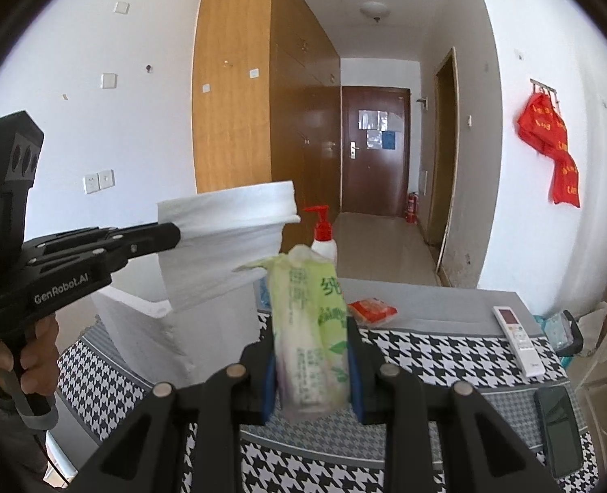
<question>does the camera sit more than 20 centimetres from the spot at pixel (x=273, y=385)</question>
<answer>no</answer>
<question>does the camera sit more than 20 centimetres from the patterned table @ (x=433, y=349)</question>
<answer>yes</answer>
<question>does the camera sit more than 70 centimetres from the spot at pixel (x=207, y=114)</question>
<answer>yes</answer>
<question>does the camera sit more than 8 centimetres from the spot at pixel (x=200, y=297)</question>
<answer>yes</answer>
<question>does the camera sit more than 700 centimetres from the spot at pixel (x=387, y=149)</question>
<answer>no</answer>
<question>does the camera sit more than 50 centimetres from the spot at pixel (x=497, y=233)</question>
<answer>yes</answer>
